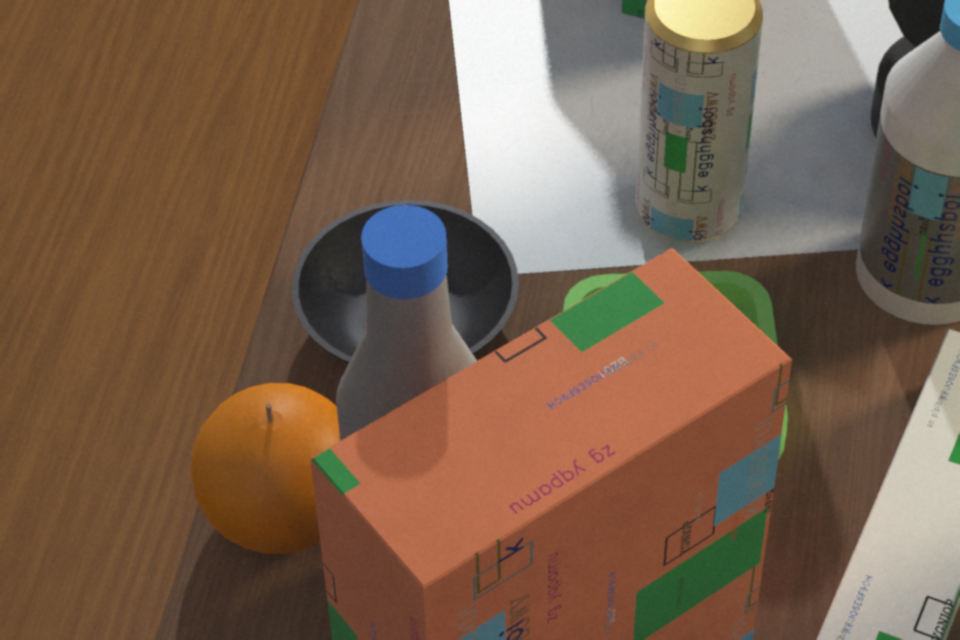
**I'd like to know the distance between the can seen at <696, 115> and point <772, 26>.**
about 189 mm

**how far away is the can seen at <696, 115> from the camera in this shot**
about 1046 mm

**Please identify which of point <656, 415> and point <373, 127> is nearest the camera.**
point <656, 415>

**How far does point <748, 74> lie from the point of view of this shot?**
about 1039 mm

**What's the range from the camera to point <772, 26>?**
about 1215 mm

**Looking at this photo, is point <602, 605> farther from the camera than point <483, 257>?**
no

